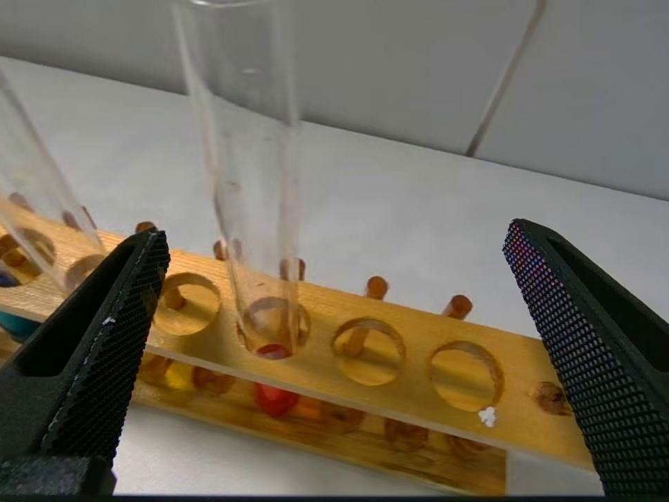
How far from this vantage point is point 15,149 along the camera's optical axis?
0.09 metres

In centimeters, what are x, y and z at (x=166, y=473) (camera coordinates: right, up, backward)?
(-7.2, -9.5, -18.7)

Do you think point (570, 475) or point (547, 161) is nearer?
point (570, 475)

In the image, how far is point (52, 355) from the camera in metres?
0.08

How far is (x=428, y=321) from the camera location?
0.15 m

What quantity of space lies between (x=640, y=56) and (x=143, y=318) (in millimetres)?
280

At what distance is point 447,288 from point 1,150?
8.68 inches

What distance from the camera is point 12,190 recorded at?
0.10 m

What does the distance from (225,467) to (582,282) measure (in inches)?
6.33

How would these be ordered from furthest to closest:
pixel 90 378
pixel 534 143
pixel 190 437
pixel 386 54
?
pixel 534 143, pixel 386 54, pixel 190 437, pixel 90 378

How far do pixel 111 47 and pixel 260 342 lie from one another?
29.1cm

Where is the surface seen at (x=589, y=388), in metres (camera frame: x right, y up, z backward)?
(0.050, -0.027, -0.092)

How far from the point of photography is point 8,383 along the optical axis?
0.236 ft

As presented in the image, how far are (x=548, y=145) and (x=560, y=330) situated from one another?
240 mm

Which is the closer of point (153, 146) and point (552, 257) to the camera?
point (552, 257)

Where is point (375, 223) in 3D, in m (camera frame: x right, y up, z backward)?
(0.025, 0.017, -0.281)

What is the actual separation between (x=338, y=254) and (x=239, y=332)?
0.13 meters

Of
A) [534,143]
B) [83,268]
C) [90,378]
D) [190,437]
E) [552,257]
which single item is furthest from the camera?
[534,143]

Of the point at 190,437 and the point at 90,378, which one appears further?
the point at 190,437

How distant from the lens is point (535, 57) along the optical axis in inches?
10.33

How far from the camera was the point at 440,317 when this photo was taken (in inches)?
5.80

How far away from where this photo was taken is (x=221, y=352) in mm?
134

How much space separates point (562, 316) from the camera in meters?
0.10
